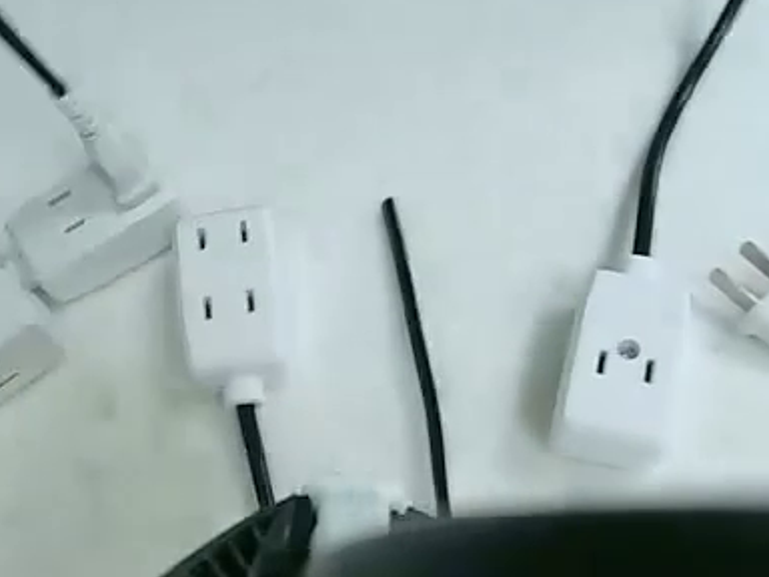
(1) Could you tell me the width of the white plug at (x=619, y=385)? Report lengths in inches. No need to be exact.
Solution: About 1in.
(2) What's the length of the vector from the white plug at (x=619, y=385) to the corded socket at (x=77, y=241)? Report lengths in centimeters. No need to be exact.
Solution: It comes to 15cm.
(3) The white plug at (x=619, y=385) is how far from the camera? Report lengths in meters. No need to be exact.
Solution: 0.23m from the camera.
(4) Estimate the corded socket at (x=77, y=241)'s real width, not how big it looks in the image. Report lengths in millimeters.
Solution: 31mm
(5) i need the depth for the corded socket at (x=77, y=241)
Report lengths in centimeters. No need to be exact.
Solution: Around 26cm.
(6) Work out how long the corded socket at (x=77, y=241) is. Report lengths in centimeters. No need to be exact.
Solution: 5cm.
